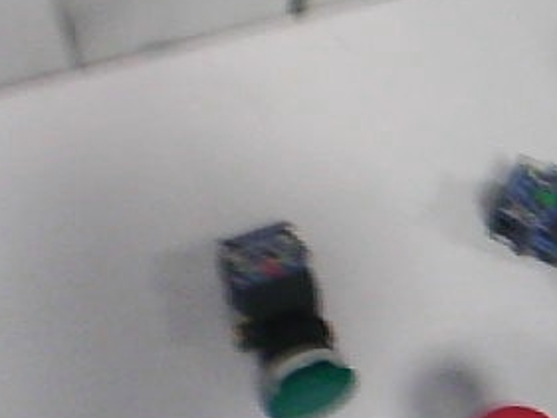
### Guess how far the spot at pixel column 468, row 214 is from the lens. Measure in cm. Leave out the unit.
45.7

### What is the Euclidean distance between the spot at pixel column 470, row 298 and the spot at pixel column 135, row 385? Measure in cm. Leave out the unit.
14.9

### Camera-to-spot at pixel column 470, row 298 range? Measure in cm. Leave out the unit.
43.8

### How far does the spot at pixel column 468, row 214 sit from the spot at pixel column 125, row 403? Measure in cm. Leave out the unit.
17.4

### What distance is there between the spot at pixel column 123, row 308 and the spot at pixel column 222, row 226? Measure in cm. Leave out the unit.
5.7

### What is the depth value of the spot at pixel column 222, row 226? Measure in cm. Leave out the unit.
45.4

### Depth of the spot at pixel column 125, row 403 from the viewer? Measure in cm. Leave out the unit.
41.5

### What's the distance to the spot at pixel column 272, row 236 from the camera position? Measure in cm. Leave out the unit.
41.5

